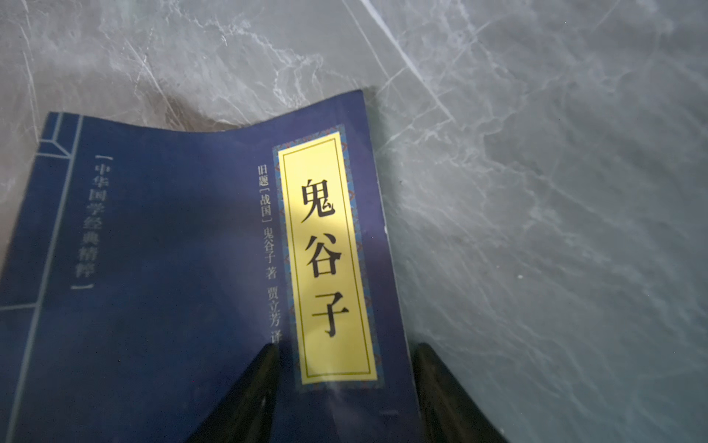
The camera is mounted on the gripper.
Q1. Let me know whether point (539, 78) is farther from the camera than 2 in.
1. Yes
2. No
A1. 1.

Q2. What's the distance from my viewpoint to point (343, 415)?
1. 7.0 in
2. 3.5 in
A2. 2.

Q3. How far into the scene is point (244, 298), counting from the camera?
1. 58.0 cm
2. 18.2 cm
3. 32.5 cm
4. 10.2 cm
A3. 4.

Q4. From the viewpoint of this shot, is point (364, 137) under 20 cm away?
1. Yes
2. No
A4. 1.

